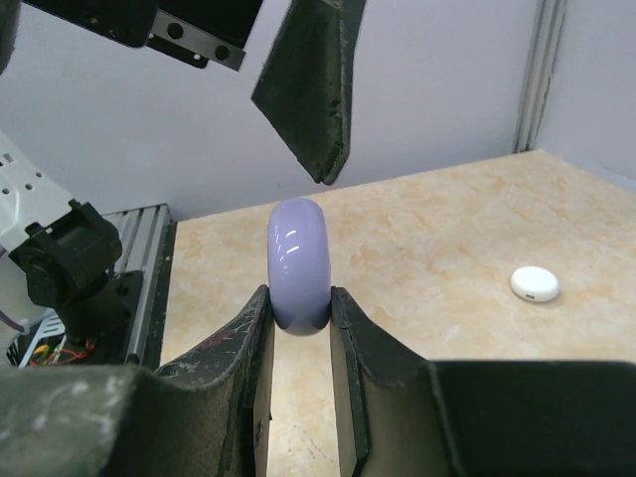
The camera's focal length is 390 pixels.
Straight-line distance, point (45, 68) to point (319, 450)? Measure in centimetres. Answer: Straight line: 64.1 centimetres.
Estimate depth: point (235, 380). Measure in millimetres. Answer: 68 millimetres or so.
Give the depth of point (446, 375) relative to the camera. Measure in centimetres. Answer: Estimated at 3.6 centimetres.
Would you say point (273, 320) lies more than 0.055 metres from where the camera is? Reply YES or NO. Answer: YES.
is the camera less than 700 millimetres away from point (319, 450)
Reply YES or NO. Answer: YES.
